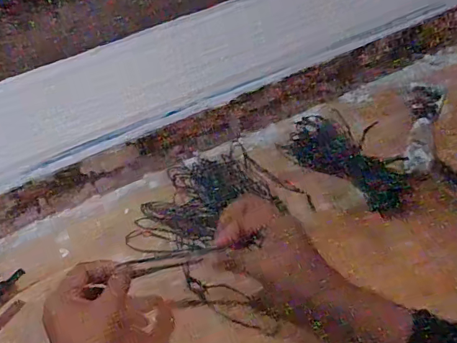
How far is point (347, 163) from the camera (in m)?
0.50
